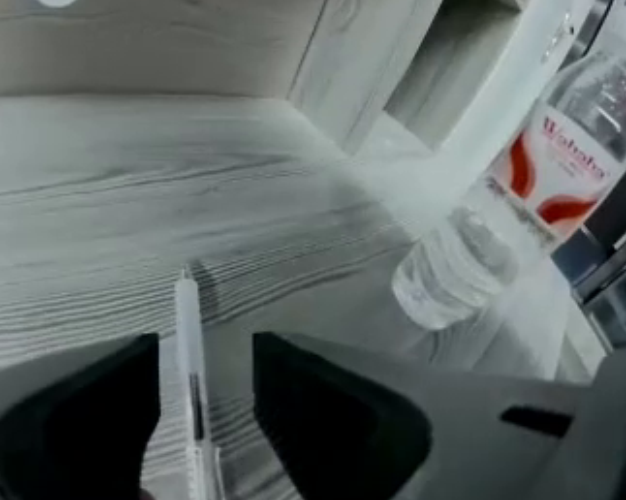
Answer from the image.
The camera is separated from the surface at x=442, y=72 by 17.9 in.
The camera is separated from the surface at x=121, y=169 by 7.2 in.
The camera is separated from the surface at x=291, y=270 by 8.5 in.
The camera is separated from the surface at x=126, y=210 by 6.6 in.
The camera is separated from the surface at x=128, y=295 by 5.6 in.
